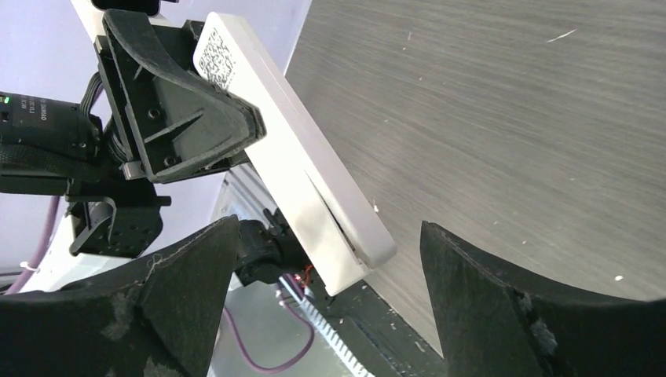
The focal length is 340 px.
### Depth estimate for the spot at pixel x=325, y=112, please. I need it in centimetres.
Around 58 cm.

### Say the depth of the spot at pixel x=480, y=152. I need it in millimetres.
I'd say 394 mm.

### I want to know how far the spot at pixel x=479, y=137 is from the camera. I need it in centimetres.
About 40 cm.

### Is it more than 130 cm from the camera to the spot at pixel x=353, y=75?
Nope

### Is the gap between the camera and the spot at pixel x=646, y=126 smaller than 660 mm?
Yep

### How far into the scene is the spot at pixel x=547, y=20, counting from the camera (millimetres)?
The depth is 353 mm.

